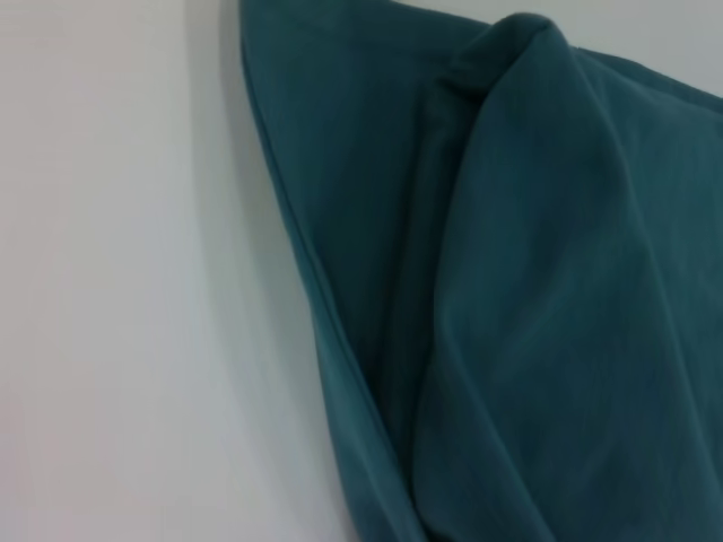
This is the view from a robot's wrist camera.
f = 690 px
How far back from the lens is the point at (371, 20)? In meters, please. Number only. 0.264
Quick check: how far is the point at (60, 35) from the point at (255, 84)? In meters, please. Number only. 0.062
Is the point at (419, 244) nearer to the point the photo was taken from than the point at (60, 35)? no
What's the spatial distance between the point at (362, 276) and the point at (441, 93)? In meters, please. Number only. 0.081
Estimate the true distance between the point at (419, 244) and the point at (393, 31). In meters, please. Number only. 0.086
